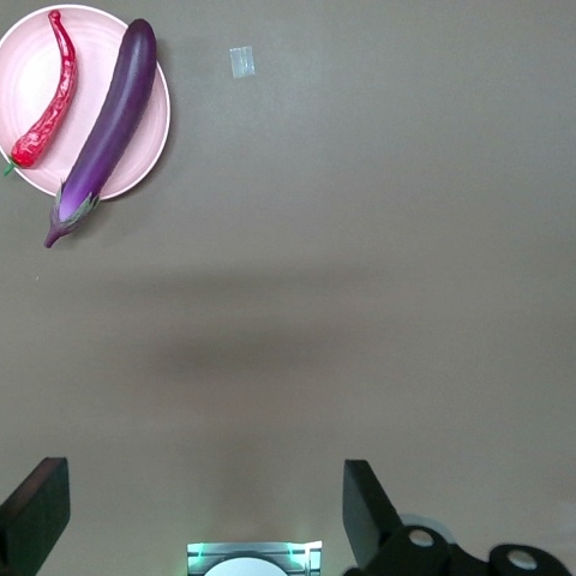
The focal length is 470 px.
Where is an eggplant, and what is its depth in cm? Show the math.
Pixel: (109, 119)
Edges: (67, 233), (152, 30)
Span in the image = sqrt((152 - 67)^2 + (233 - 30)^2) = 220 px
Physical span: about 22.1 cm
Distance = focal length * physical span / span in the image = 470 * 22.1 / 220 = 47.2 cm
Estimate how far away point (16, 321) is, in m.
0.579
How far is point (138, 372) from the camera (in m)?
0.596
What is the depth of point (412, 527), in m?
0.111
